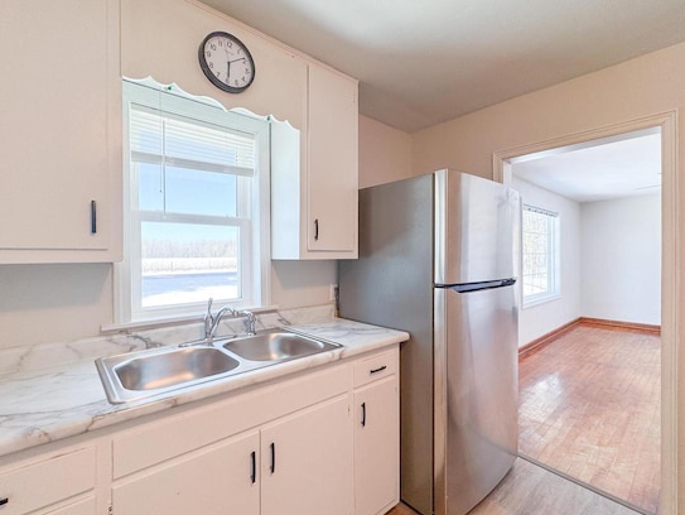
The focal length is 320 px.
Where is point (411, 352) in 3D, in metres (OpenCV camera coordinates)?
(0.38, 0.52, 1.72)

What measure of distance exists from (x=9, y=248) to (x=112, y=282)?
449mm

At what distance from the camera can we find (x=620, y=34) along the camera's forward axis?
1.53 m

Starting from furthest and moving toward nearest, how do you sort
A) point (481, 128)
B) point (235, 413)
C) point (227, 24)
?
point (481, 128) → point (227, 24) → point (235, 413)

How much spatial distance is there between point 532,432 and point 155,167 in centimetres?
312

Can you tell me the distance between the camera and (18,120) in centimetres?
106

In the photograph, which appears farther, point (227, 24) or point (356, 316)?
point (356, 316)

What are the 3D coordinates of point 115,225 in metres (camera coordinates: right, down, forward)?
(-0.84, -0.12, 1.23)

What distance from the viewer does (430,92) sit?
2134 mm

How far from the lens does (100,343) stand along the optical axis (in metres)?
1.43

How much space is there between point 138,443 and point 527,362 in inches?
172

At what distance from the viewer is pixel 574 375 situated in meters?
3.52

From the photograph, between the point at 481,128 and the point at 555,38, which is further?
the point at 481,128

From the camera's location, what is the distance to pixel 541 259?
5.08 meters

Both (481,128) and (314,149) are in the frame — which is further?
(481,128)

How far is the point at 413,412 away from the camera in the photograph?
1.72 metres

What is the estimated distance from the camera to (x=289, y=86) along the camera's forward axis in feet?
5.60

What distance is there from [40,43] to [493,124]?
2397mm

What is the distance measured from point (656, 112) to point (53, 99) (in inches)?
104

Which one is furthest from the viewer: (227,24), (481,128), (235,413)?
(481,128)

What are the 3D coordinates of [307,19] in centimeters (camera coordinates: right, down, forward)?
(-16, -110, 152)

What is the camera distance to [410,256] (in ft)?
5.64

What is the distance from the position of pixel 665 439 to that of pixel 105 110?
9.53ft
